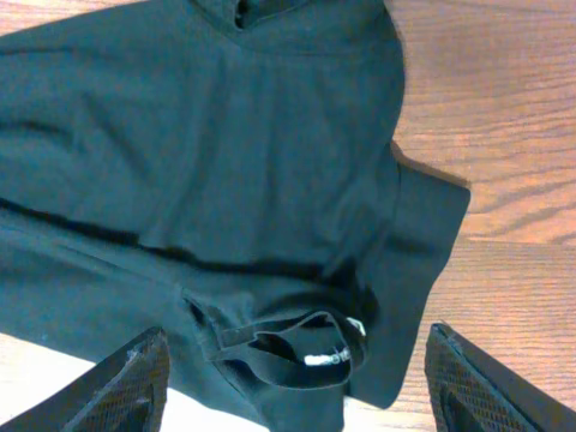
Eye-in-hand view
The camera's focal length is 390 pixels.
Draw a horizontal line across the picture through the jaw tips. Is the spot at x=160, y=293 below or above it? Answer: Above.
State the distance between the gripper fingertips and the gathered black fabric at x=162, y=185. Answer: 281 millimeters.
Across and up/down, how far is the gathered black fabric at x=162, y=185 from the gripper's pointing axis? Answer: Left 118 millimeters, then down 48 millimeters.
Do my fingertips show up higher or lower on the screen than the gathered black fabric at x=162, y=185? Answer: Lower.
